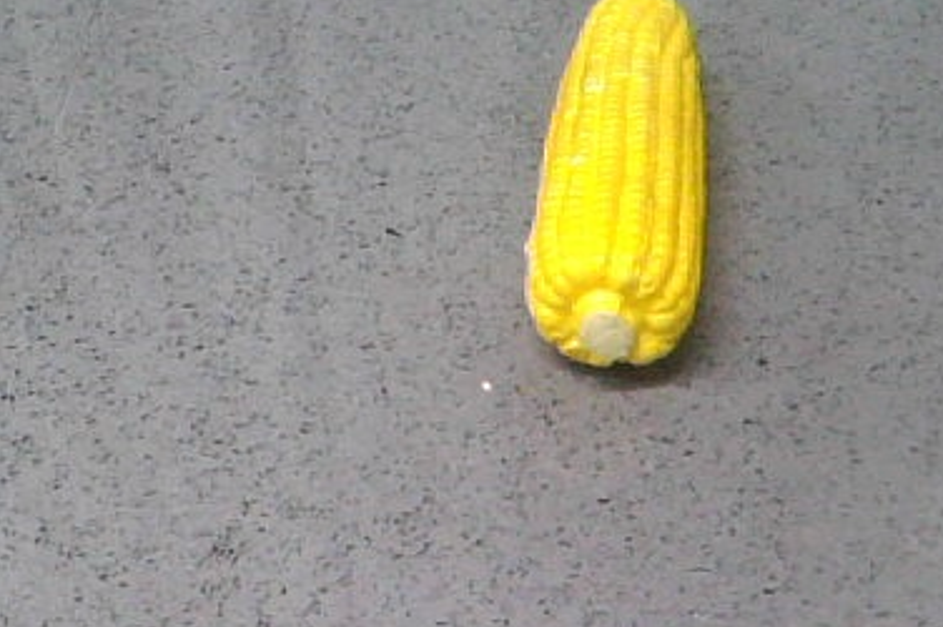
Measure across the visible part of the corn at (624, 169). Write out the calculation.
Physical size ~ 4.8 cm
Edge pixels: (543, 166), (704, 173)
Apparent size = sqrt((704 - 543)**2 + (173 - 166)**2) = 161 px
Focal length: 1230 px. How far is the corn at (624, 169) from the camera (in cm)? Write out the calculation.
Distance from the camera = focal length * physical size / apparent size = 1230 * 4.8 / 161 = 36.7 cm
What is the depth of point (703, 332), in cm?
37.9
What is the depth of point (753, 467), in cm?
34.6
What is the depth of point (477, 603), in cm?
32.0
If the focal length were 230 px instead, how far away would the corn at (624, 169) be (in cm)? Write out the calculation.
Distance from the camera = focal length * physical size / apparent size = 230 * 4.8 / 161 = 6.9 cm
